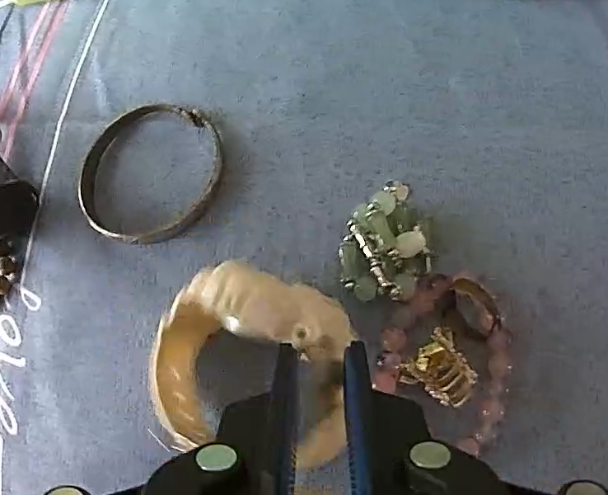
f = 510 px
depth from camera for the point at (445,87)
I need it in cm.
About 17.9cm
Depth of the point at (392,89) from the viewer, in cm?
About 18.3cm
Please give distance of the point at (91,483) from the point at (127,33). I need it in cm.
About 19.7cm
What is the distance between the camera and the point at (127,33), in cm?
About 21.6cm
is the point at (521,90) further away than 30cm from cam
Nope
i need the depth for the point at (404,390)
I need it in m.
About 0.154m
